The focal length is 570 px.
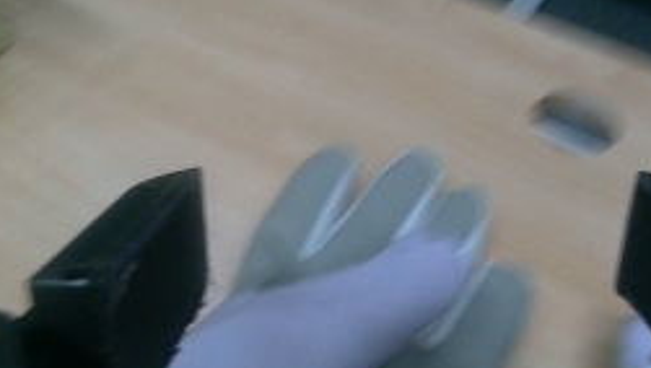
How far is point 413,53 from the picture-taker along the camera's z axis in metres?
0.352

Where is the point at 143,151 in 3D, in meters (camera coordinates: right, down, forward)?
(-0.089, -0.016, 0.283)

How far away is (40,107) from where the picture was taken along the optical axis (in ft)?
0.971

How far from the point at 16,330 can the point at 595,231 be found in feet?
0.885

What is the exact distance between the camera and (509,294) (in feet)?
0.751

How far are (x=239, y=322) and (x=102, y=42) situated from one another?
0.216 metres

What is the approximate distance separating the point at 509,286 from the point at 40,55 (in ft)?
0.903

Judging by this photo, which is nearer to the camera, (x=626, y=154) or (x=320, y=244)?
(x=320, y=244)

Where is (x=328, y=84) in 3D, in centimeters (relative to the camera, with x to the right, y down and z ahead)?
(0.2, -5.8, 32.6)

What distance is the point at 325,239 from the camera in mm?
231

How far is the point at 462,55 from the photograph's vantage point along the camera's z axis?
0.356m

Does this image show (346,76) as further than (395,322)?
Yes

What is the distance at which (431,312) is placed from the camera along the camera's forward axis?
177 millimetres

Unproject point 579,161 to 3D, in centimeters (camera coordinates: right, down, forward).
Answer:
(14.1, -1.2, 30.4)

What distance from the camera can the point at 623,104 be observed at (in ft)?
1.110

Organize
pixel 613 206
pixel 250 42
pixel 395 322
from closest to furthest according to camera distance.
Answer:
1. pixel 395 322
2. pixel 613 206
3. pixel 250 42

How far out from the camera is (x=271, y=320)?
7.25 inches

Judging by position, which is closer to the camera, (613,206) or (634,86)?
(613,206)

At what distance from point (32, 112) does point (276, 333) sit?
0.634ft

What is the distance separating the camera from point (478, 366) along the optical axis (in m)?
0.204

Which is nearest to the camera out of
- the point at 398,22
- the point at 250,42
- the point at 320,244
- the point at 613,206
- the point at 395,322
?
the point at 395,322

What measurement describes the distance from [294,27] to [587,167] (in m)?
0.194

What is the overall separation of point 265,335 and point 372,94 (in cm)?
18.0
